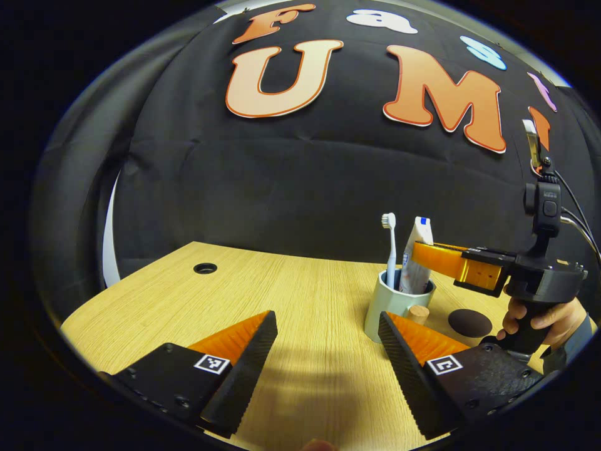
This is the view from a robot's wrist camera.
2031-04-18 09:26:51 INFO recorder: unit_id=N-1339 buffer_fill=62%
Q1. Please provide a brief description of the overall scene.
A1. A light wooden table stands before a black curtain decorated with large, colourful letters. A pale cup on the table contains a toothbrush and a tube, and a person's hand on the right holds a gripper device with orange fingers close to it. Two further black and orange gripper fingers are visible in the foreground.

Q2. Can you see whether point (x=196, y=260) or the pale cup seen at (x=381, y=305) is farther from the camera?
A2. point (x=196, y=260)

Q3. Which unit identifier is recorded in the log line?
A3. The unit identifier is N-1339.

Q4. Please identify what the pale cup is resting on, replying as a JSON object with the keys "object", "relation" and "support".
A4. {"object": "pale cup", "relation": "on", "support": "wooden table"}

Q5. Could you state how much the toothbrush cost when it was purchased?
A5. The photo does not show what the toothbrush cost, so I cannot tell.

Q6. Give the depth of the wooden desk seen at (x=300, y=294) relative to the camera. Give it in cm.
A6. 35.8 centimeters

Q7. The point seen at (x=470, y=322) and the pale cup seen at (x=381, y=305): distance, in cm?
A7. 21.9 centimeters

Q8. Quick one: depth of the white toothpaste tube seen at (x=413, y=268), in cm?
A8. 21.2 centimeters

